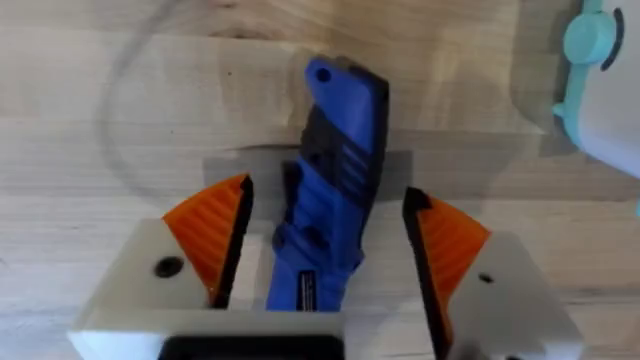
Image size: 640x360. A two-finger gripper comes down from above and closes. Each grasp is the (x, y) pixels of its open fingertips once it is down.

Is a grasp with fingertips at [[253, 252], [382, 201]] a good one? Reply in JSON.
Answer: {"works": true}

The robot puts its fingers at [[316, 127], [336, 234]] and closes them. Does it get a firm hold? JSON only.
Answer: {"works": false, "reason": "too_narrow"}

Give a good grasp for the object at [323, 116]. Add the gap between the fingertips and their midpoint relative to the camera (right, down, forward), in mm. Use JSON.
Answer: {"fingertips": [[266, 176], [384, 191]], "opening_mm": 71, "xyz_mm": [2, 6, 216]}

